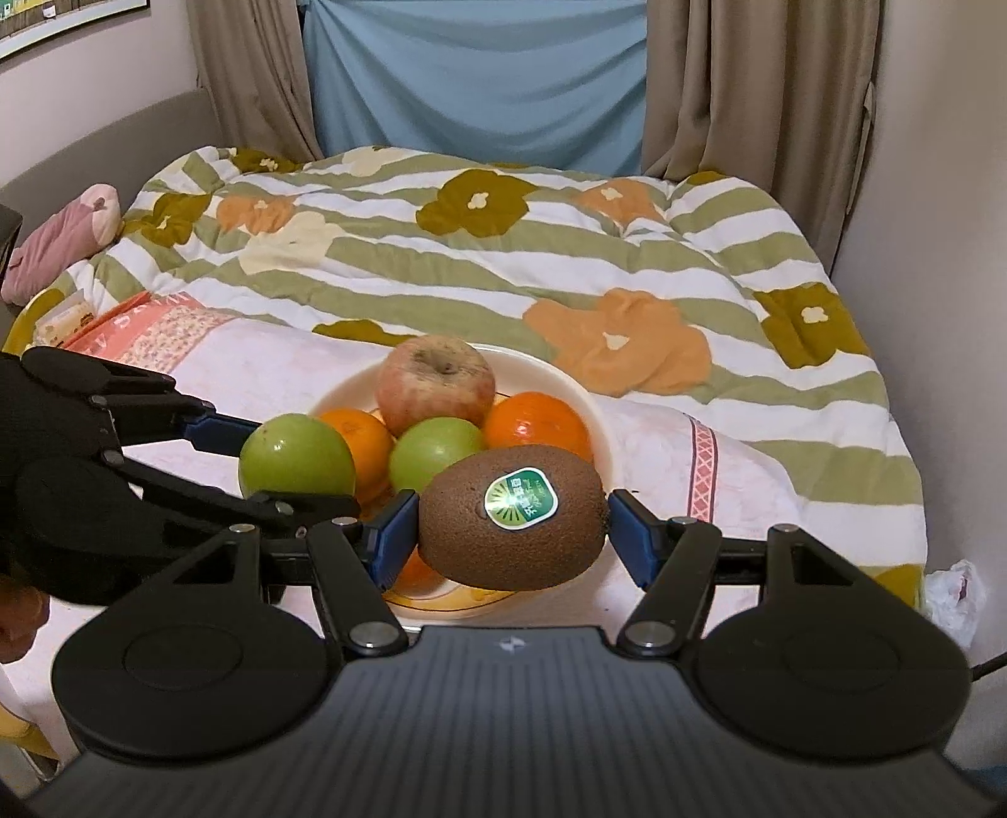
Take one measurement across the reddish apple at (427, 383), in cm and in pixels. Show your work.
Real size ≈ 6.8 cm
Opposite edges: (374, 391), (493, 375)
Size in pixels = √((493 - 374)² + (391 - 375)²) = 120 px
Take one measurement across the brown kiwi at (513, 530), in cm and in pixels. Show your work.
Real size ≈ 4.2 cm
Opposite edges: (513, 447), (513, 590)
Size in pixels = 590 - 447 = 143 px
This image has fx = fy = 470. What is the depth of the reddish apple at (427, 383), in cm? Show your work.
Depth = focal length × real size / size in pixels = 470 × 6.8 / 120 = 26.6 cm
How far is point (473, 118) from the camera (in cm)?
130.9
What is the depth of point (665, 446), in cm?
29.7
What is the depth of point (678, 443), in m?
0.298
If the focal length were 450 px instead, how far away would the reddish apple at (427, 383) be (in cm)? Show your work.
Depth = focal length × real size / size in pixels = 450 × 6.8 / 120 = 25.5 cm
